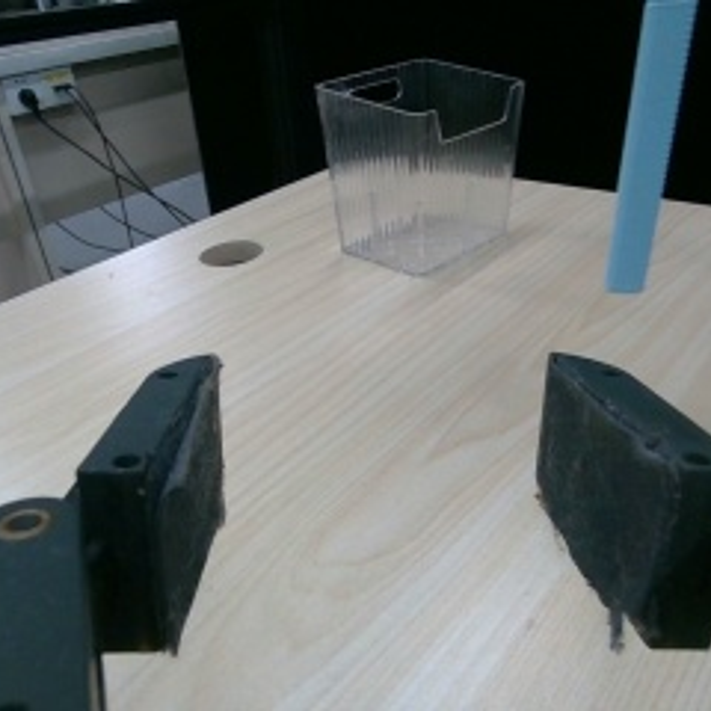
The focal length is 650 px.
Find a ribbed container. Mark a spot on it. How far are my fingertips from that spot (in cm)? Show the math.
Where the fingertips would meet: pixel (387, 399), depth ≈ 11.4 cm
Ribbed container: pixel (422, 117), depth ≈ 36.0 cm
Ahead = object depth - fingertip depth = 36.0 - 11.4 = 24.6 cm
Right of the fingertips ≈ 4.1 cm
Down from the fingertips ≈ -14.2 cm
Total distance = √(ahead² + right² + down²) = √(24.6² + 4.1² + (-14.2)²) = 28.7 cm
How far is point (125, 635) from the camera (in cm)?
7.3
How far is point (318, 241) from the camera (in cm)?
49.7
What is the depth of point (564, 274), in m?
0.413
